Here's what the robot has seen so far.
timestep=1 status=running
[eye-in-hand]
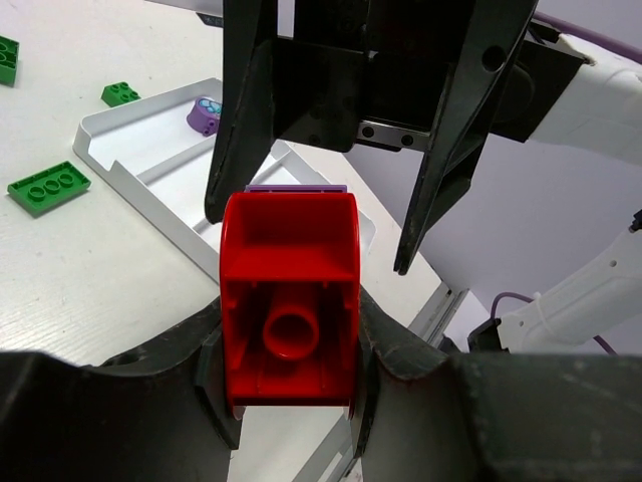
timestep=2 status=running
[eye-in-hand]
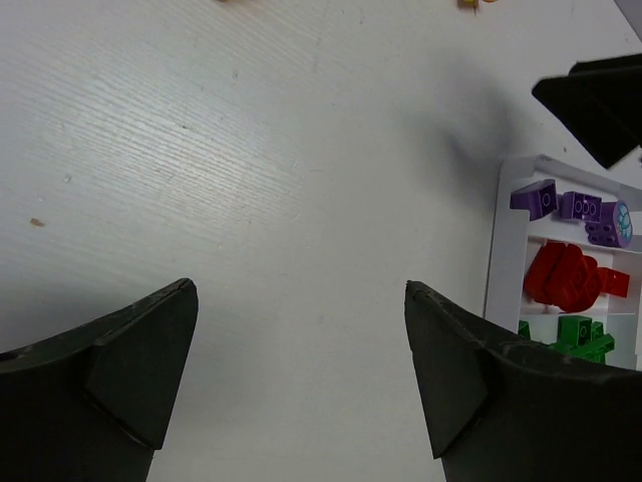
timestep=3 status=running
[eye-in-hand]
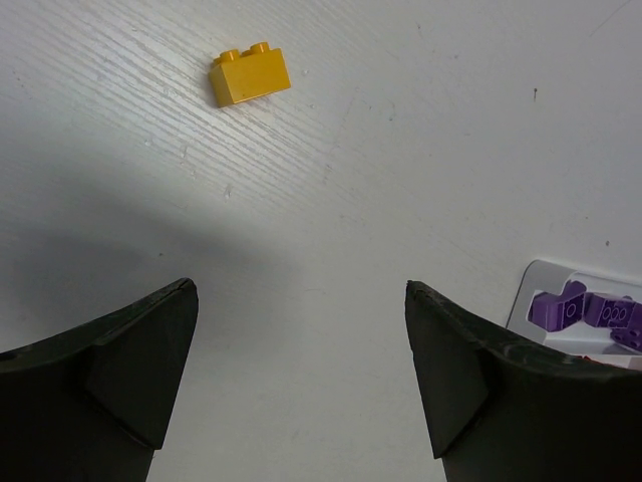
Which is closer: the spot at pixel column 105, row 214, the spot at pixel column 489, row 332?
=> the spot at pixel column 489, row 332
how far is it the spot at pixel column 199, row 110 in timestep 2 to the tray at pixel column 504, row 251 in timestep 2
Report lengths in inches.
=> 12.5 inches
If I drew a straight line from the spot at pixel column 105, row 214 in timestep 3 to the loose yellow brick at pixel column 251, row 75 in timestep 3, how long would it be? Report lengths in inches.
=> 4.1 inches
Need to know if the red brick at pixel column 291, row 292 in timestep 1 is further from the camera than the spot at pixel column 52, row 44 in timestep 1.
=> no
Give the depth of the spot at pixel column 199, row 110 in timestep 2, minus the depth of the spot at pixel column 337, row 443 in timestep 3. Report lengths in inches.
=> -2.4 inches
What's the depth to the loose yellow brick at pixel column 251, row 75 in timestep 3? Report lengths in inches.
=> 7.5 inches
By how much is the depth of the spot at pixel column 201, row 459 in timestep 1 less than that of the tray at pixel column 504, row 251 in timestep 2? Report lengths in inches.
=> 12.4 inches
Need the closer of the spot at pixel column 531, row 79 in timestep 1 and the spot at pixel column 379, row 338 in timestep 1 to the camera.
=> the spot at pixel column 379, row 338 in timestep 1
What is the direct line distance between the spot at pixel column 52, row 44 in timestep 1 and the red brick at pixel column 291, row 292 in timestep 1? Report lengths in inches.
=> 22.2 inches
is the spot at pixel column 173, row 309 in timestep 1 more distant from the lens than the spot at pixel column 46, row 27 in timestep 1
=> no
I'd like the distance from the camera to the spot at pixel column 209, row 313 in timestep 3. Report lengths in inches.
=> 9.6 inches
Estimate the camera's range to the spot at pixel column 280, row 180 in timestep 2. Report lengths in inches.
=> 11.4 inches
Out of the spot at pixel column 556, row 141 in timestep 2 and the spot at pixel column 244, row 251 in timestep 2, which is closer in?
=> the spot at pixel column 244, row 251 in timestep 2
